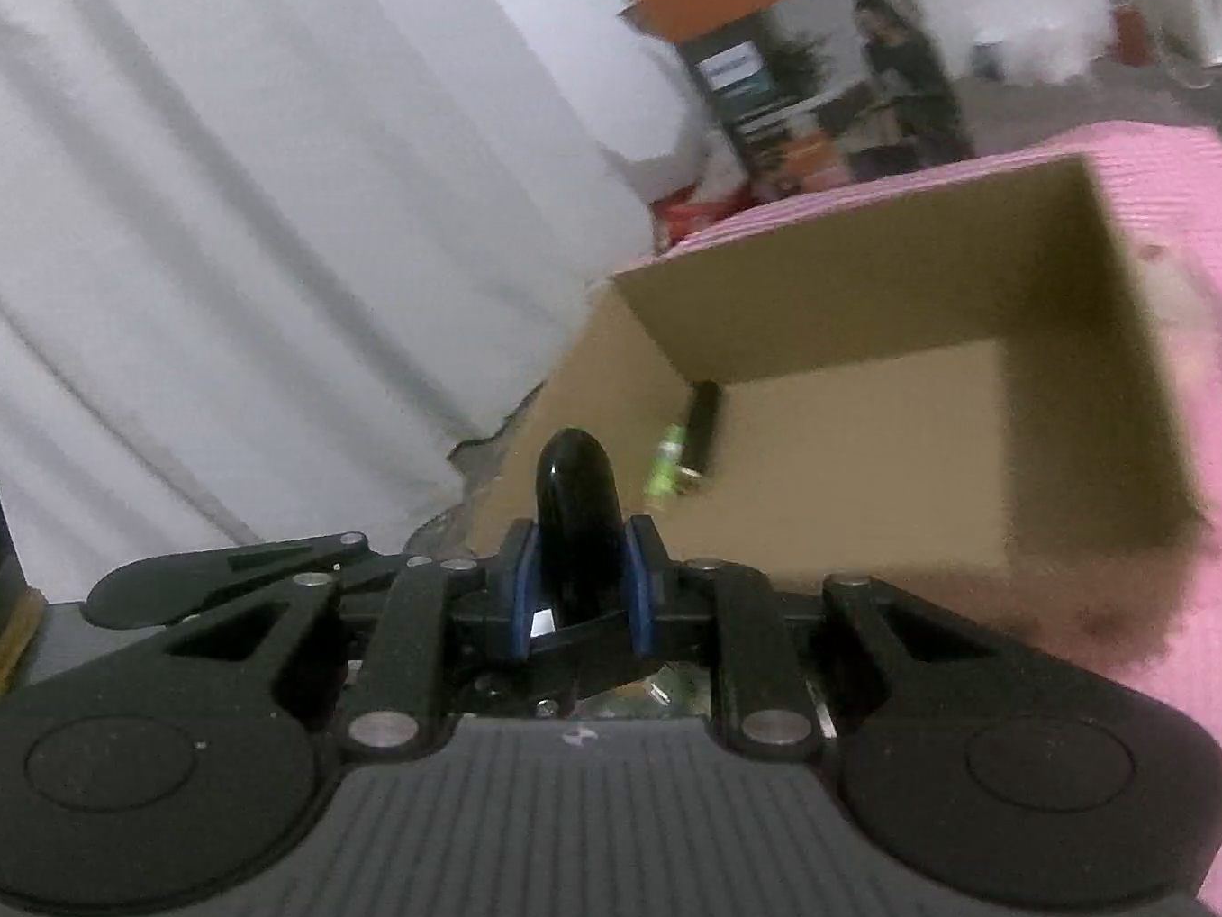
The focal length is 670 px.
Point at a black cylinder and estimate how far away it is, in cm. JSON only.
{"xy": [700, 427], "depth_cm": 41.7}
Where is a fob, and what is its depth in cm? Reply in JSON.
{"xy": [578, 508], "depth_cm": 13.1}
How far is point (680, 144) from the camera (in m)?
1.683
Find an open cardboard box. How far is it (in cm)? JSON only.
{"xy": [839, 319], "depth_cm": 37.3}
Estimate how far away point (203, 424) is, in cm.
100.6
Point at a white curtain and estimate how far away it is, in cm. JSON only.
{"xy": [227, 211], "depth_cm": 106.0}
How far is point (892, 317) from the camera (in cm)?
35.7
